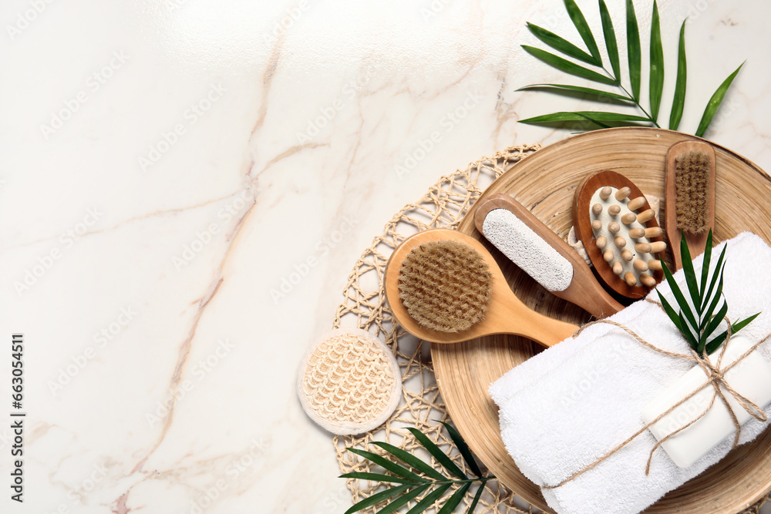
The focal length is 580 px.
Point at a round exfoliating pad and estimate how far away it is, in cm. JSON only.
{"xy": [349, 382], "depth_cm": 58.0}
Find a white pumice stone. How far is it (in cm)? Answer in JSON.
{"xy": [527, 250], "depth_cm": 53.5}
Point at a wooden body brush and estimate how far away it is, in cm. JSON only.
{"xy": [459, 292], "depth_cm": 52.1}
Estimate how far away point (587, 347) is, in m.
0.507
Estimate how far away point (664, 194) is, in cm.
57.2
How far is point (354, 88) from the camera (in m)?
0.623
